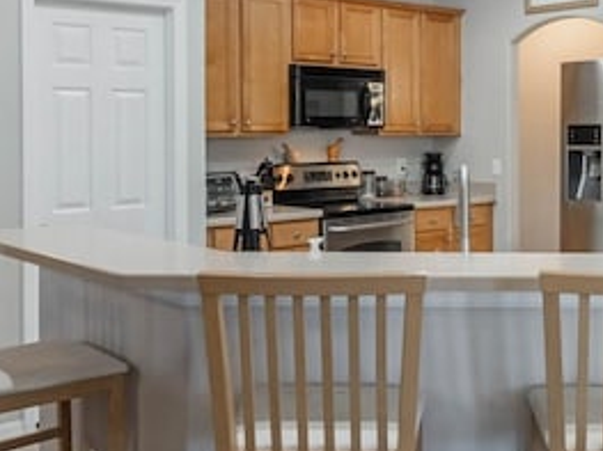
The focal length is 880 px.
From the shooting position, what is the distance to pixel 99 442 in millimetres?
2805

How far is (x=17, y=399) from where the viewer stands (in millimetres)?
2384

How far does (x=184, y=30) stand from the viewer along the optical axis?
15.3ft

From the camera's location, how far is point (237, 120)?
5.50m

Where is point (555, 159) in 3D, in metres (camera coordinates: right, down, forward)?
(1.98, -0.51, 6.66)

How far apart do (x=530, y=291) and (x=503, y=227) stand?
14.8 ft

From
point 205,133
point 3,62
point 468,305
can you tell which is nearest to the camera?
point 468,305

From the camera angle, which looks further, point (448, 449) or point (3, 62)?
point (3, 62)

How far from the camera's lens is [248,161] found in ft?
19.6

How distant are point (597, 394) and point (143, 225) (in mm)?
3088

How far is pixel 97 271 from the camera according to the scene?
2251 mm

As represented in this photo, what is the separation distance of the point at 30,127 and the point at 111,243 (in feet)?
5.68

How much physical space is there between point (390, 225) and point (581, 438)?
4.00m

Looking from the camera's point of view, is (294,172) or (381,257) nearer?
(381,257)

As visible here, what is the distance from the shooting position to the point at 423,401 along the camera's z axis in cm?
216

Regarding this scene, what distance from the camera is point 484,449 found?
86.4 inches

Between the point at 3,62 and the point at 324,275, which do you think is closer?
the point at 324,275

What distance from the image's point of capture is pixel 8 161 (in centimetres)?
420

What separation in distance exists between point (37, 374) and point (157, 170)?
2.38 m

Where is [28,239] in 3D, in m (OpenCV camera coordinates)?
(-0.86, 0.04, 2.93)

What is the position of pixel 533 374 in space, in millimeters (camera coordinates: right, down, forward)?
(571, 366, 2157)

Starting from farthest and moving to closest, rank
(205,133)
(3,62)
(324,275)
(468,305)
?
1. (205,133)
2. (3,62)
3. (468,305)
4. (324,275)

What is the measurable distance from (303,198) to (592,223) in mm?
1944
